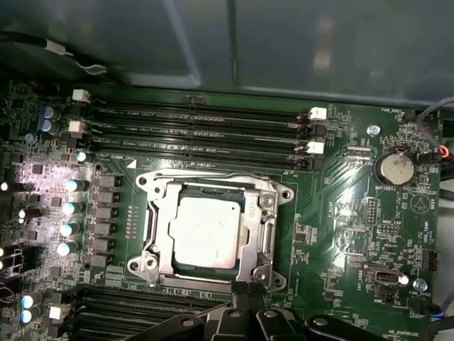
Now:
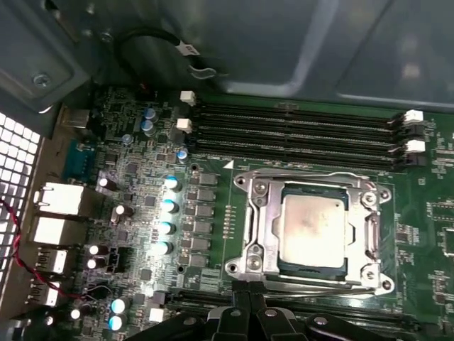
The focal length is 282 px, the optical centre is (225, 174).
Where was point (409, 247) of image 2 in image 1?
[306, 247]
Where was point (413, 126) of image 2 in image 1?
[314, 125]
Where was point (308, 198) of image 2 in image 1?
[205, 200]
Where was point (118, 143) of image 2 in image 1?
[22, 143]
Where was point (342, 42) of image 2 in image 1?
[211, 44]
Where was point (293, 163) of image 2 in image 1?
[196, 162]
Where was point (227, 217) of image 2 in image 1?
[129, 217]
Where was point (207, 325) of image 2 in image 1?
on the gripper
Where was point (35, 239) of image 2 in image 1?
out of view
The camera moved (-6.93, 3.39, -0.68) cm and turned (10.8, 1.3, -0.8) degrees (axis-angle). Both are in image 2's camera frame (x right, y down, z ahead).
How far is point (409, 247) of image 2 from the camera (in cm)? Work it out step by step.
Same point in image 1: (306, 247)
Lens distortion: small
Corrected for the turn = (306, 247) rotated by (-10.8, -1.3, 0.8) degrees = (303, 308)
Shift in x = 303 − 409 = -106 px
Pixels from centre = 303 − 225 = 78 px
Depth = (focal length × move right − pixels from centre × move ahead) / shift = (282 × (-6.93) − 78 × (-0.68)) / (-106) = (-1954.26 − (-53.04)) / (-106) = -1901.22 / (-106) = 17.9 cm
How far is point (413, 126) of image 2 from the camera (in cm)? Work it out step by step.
Same point in image 1: (314, 125)
Lens distortion: small
Corrected for the turn = (314, 125) rotated by (-10.8, -1.3, 0.8) degrees = (306, 180)
Shift in x = 306 − 413 = -107 px
Pixels from centre = 306 − 225 = 81 px
Depth = (focal length × move right − pixels from centre × move ahead) / shift = (282 × (-6.93) − 81 × (-0.68)) / (-107) = (-1954.26 − (-55.08)) / (-107) = -1899.18 / (-107) = 17.7 cm
